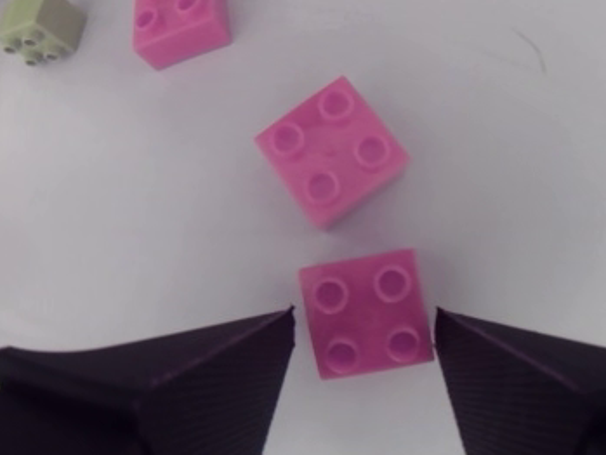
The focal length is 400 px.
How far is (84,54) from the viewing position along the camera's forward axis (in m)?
0.179

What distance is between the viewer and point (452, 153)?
0.479 feet

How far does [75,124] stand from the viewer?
0.582ft

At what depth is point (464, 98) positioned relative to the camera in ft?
0.476

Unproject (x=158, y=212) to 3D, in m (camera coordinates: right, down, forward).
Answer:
(-0.064, -0.006, 0.167)

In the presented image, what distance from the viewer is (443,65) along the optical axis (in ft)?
0.481

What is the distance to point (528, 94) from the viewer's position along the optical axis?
140 millimetres

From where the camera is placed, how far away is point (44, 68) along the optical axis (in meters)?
0.185

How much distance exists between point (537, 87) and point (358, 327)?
0.124m

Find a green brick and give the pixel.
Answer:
(44, 23)

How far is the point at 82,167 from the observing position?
0.176m

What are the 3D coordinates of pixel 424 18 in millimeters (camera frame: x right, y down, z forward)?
(50, -91, 148)
